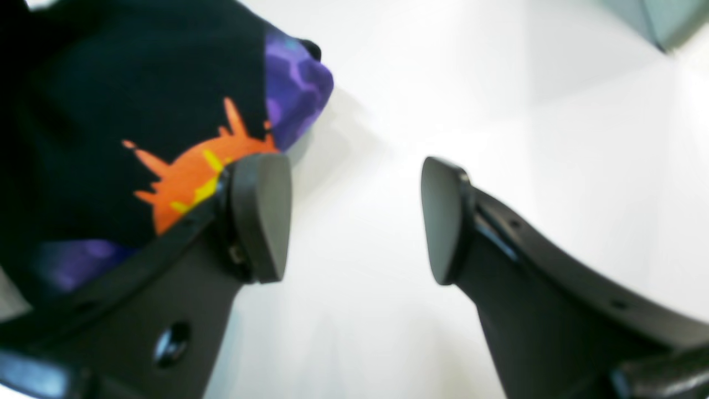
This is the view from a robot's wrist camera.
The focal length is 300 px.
How much more depth does point [507, 54] have than point [473, 328] (mm)?
Answer:
67 millimetres
Please estimate how far the T-shirt at pixel [83, 83] lies from point [507, 54]. (Unit: mm)
Answer:
300 millimetres
Compute the depth of point [666, 152] in camera coordinates. (Unit: mm)
Answer:
234 millimetres
Say which is nearer to the lens: point [51, 117] or point [245, 226].
Answer:
point [245, 226]
Find the depth of the T-shirt at pixel [83, 83]. (Unit: mm)
Answer:
167 millimetres
If I'm looking through this camera, how far away is point [14, 220] (mm)?
Answer:
154 millimetres
I'm wondering how far point [666, 152] is from point [473, 328]. (Unit: mm)
Answer:
211 millimetres
